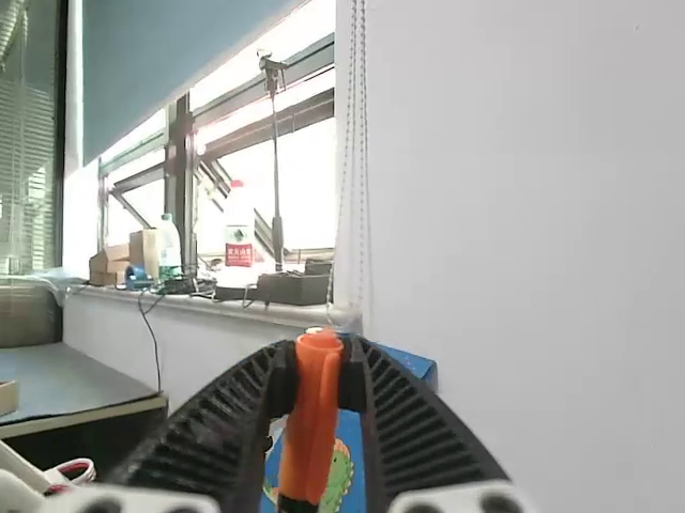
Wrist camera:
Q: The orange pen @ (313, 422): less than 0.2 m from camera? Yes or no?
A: Yes.
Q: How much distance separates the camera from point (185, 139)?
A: 2.08 m.
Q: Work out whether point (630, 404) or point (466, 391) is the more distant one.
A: Point (466, 391).
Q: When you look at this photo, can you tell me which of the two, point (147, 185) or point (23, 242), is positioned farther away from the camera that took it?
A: Point (23, 242).
